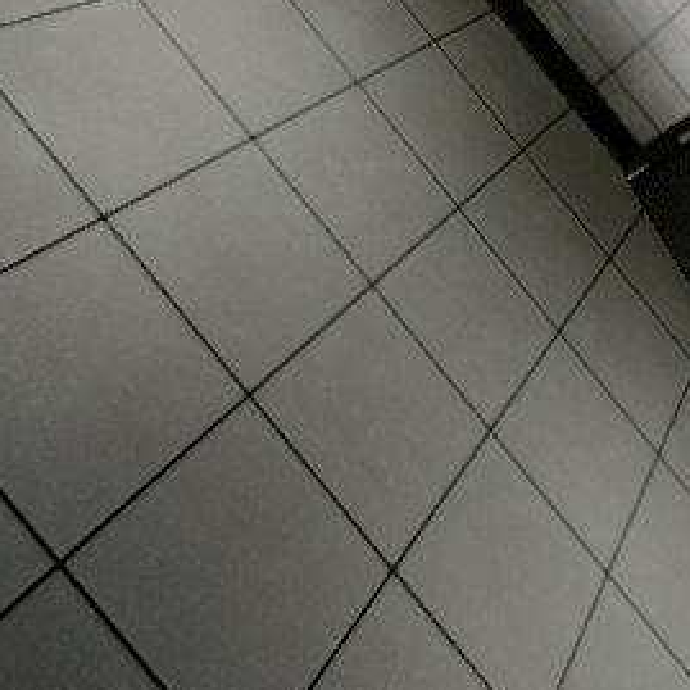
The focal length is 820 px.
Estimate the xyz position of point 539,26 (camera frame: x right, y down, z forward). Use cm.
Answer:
(81, -133, 320)

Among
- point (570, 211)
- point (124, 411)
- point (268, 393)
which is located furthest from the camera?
point (570, 211)

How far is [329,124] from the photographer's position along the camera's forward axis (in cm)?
233

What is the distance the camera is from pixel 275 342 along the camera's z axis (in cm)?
196

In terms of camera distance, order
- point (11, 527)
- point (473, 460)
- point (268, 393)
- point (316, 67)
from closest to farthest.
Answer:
point (11, 527) < point (268, 393) < point (473, 460) < point (316, 67)

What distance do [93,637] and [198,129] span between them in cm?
116

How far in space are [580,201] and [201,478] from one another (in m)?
1.81

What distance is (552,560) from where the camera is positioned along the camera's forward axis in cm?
218

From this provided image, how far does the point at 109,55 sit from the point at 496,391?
1.34 metres

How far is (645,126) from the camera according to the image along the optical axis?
343 centimetres

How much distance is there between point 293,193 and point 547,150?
1.21m

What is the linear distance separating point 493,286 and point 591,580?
85cm

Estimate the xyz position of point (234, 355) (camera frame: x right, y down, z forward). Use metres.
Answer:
(-0.24, 0.01, 1.89)

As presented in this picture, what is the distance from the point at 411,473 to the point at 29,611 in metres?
0.87

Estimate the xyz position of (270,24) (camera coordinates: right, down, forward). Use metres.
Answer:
(-0.22, -0.96, 2.35)

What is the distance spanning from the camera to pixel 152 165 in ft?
6.40

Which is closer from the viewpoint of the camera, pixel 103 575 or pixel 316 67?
pixel 103 575

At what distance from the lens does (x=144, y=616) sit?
160 cm

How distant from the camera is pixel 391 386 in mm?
2101

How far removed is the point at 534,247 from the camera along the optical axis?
8.68 feet

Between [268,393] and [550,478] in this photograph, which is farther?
[550,478]

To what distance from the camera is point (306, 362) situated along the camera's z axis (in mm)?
1987

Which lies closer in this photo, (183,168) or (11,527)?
(11,527)
